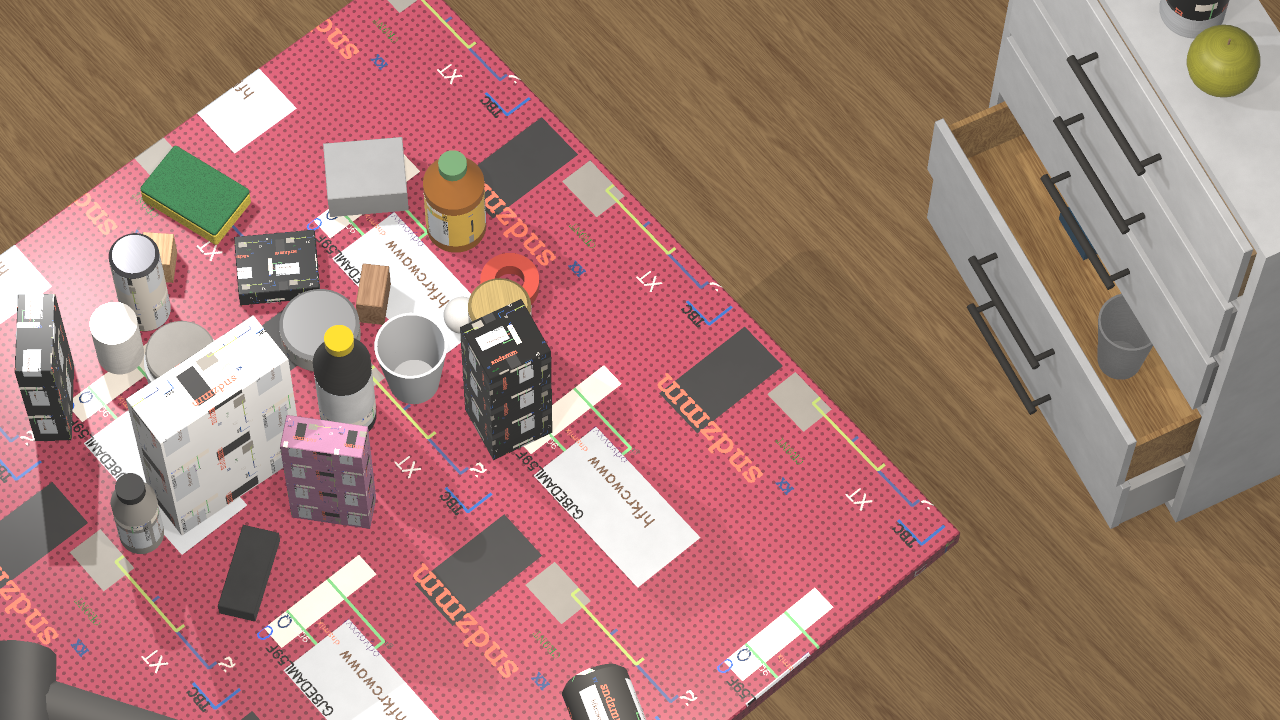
[request] Depth to the cup near (411, 356), please. Answer in m. Number only.
[reply] 4.25
[request] Can you measure the cup near (411, 356) to the box near (214, 424), in m? Number only.
[reply] 0.31
[request] I want to know how far pixel (236, 211) is from the bottle near (344, 379). Answer in m. Number only.
[reply] 0.31
[request] From where this photo was taken, how far away is pixel (227, 75), in m? Number only.
[reply] 5.41
